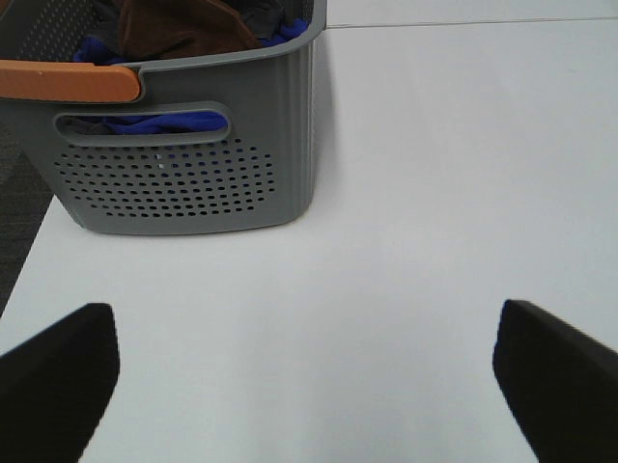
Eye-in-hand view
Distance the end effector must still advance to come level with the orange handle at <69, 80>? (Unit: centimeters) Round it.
Roughly 20 centimeters
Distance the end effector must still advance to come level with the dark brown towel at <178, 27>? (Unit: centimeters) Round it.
Roughly 42 centimeters
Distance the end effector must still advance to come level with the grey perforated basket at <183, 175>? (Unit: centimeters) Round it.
Roughly 26 centimeters
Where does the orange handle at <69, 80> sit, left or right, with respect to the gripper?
Left
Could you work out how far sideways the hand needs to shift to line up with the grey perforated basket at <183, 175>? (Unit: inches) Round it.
Left: 4 inches
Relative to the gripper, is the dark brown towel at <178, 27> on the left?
Yes
